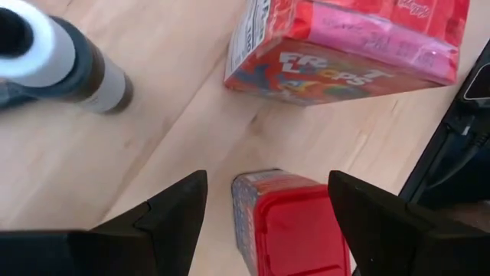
When passing the red cereal packet located at [322, 50] over to the black lid located at [16, 31], does the object travel rightward in the photo? -> no
If the black lid located at [16, 31] were removed, would the number of items to the left of the gripper, from the camera's view, go down? -> yes
